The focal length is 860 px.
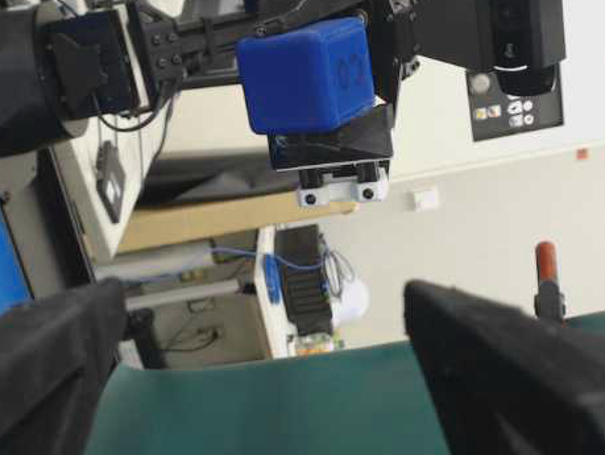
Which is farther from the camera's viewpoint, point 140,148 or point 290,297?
point 290,297

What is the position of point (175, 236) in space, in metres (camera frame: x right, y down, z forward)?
(-0.350, 0.025, 2.369)

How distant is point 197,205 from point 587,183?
4.078 feet

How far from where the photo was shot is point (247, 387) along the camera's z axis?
0.937 metres

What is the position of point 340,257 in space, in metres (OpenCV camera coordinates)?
(0.116, 0.092, 2.613)

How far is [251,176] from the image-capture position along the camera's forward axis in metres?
2.398

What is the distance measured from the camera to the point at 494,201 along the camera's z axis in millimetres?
2762

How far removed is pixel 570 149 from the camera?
8.218 feet

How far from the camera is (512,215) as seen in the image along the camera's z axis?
2780 millimetres

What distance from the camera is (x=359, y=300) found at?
8.593 ft

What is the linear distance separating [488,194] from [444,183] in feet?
0.474

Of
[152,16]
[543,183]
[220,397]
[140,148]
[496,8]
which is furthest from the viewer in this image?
[543,183]

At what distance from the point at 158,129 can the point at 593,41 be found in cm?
137.8

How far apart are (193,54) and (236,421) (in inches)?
14.60

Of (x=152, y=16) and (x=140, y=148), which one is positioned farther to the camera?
(x=140, y=148)

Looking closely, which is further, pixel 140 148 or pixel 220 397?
pixel 140 148

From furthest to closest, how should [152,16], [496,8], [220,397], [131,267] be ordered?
[131,267], [220,397], [152,16], [496,8]

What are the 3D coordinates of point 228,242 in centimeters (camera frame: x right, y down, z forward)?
(-21.5, 4.2, 249.8)

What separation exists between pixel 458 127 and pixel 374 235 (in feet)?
1.606

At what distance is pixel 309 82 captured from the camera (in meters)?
0.332

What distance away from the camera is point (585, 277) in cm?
285.5

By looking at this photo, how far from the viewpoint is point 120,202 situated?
1213mm

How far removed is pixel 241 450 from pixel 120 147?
595mm
